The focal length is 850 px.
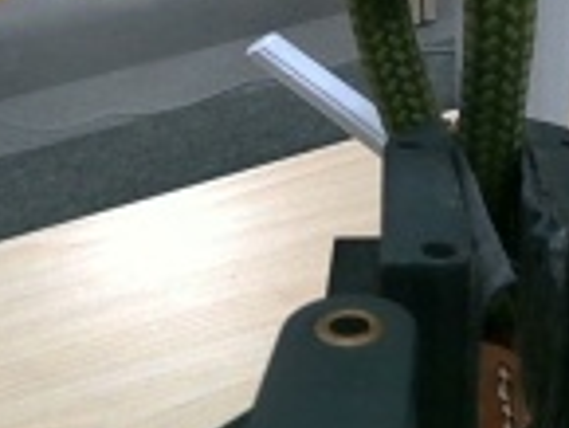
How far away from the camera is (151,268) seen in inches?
14.13

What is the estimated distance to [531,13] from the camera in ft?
0.287

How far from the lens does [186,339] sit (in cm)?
32.8

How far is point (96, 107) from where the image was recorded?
65.20 inches

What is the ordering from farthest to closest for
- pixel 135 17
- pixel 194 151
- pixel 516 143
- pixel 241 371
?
pixel 135 17
pixel 194 151
pixel 241 371
pixel 516 143

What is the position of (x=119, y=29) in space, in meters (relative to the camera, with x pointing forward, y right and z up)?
(1.873, -0.348, 0.399)

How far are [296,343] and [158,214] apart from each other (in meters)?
0.317

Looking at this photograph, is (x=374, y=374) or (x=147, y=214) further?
(x=147, y=214)

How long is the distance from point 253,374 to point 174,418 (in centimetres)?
2.9

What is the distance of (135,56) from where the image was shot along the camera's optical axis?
178.1 centimetres

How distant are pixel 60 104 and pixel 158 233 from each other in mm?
1370

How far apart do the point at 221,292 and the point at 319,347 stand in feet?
0.902

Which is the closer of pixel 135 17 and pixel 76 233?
pixel 76 233

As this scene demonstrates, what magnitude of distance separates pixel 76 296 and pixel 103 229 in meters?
0.038

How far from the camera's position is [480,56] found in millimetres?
91

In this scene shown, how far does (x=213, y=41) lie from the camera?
179.2 cm

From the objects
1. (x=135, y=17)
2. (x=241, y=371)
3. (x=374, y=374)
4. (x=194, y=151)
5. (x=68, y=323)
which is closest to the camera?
(x=374, y=374)

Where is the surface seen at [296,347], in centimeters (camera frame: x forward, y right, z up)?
(7.1, 0.1, -1.1)

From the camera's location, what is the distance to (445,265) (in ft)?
0.255

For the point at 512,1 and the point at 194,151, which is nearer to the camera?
the point at 512,1

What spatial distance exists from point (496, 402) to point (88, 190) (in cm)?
142.4

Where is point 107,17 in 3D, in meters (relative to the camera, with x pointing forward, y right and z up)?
(1.920, -0.382, 0.435)

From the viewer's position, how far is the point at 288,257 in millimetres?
353
